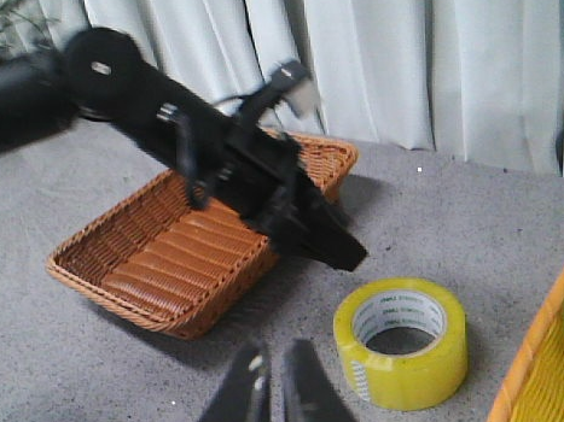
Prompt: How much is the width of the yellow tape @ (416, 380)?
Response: 10.4 cm

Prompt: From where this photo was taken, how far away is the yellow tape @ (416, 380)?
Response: 47.4 cm

